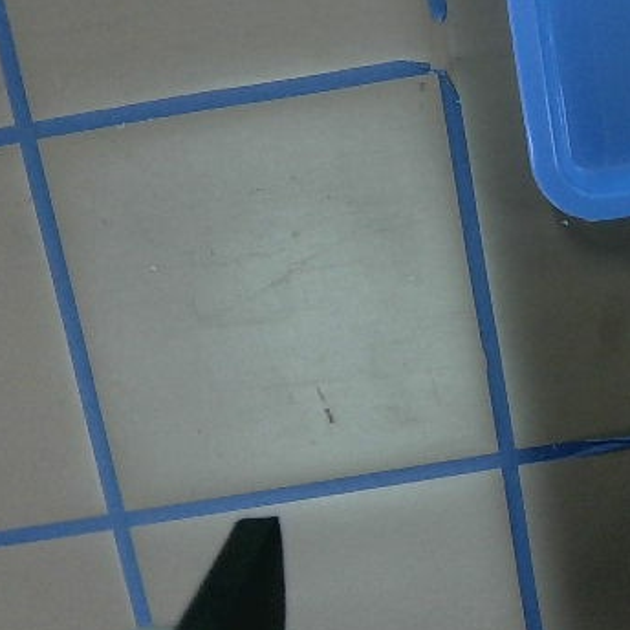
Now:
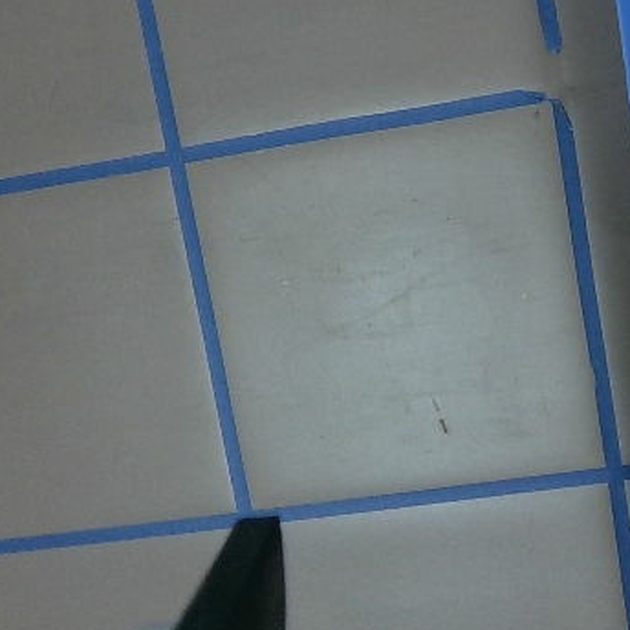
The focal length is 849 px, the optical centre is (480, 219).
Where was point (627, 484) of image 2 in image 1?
[521, 469]
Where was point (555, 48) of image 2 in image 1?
[441, 16]
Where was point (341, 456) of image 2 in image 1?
[220, 451]
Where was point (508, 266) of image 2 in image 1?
[394, 246]
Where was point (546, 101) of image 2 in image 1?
[432, 72]
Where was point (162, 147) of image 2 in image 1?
[10, 121]
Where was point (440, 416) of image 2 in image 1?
[325, 405]
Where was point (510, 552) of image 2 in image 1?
[401, 543]
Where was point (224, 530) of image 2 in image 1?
[94, 533]
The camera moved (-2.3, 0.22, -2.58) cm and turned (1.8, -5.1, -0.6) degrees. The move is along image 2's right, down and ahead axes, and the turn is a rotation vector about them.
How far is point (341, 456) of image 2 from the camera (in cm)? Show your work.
Match in image 1: (220, 451)
Lens distortion: small
Without the rotation = (220, 451) rotated by (-1.8, 5.1, 0.6) degrees = (296, 472)
Parallax in x = 296 - 341 = -45 px
Pixels from centre = 296 - 480 = -184 px
Depth = (focal length * move right - pixels from centre * move ahead) / parallax = (849 * (-2.3) - (-184) * (-2.58)) / (-45) = (-1952.7 - 474.72) / (-45) = -2427.42 / (-45) = 53.9 cm
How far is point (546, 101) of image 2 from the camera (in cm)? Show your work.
Match in image 1: (432, 72)
Lens distortion: small
Without the rotation = (432, 72) rotated by (-1.8, 5.1, 0.6) degrees = (509, 99)
Parallax in x = 509 - 546 = -37 px
Pixels from centre = 509 - 480 = 29 px
Depth = (focal length * move right - pixels from centre * move ahead) / parallax = (849 * (-2.3) - 29 * (-2.58)) / (-37) = (-1952.7 - (-74.82)) / (-37) = -1877.88 / (-37) = 50.8 cm
